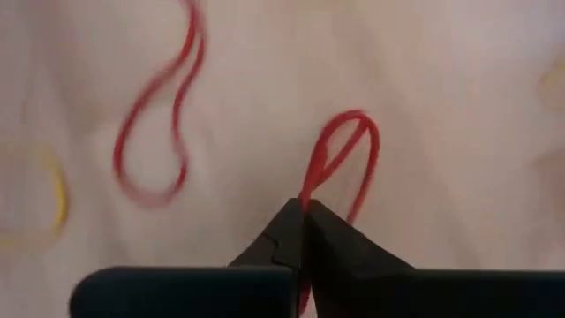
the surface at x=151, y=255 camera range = 11.8 cm
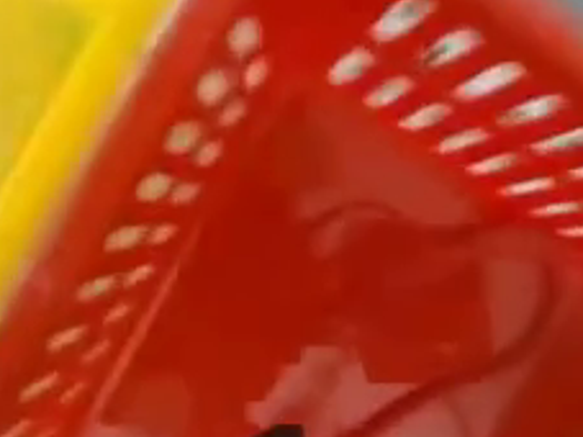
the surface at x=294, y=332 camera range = 15.1 cm
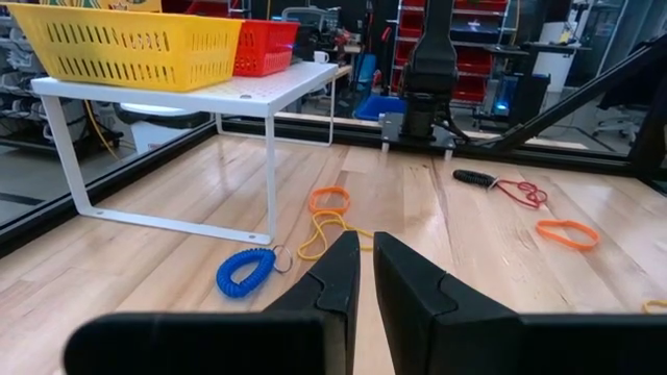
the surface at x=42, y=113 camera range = 221.1 cm
